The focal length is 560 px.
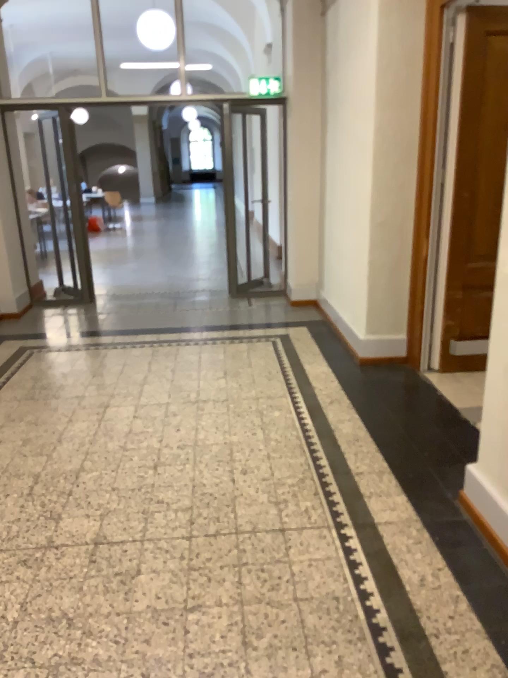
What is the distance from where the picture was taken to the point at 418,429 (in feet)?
10.7

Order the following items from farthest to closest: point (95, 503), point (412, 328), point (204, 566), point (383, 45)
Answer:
point (412, 328) > point (383, 45) > point (95, 503) > point (204, 566)

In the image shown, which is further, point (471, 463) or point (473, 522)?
point (471, 463)

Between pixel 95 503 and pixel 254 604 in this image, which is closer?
pixel 254 604

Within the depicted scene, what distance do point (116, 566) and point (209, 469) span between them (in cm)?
79

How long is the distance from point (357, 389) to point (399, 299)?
801mm

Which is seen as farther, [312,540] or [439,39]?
[439,39]

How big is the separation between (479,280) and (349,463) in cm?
182

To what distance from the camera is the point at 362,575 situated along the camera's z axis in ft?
7.02

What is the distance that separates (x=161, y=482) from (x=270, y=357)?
1.86 m

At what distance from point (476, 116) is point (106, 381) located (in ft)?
10.2

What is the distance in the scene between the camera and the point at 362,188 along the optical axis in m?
4.05

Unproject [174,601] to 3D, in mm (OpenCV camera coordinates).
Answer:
(-287, 988, 2039)

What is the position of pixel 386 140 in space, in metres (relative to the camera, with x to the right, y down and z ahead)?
(0.92, -1.32, 3.85)

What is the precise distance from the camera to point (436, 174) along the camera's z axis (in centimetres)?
374

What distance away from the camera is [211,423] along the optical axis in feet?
11.2

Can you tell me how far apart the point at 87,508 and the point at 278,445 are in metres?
1.08

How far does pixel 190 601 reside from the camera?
2037mm

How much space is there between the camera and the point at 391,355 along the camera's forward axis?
426 cm

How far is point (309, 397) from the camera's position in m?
3.74

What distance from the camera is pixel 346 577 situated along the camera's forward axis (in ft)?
6.99

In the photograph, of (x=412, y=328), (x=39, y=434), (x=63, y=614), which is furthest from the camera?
(x=412, y=328)

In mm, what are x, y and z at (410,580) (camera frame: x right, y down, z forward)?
(595, 940, 2104)
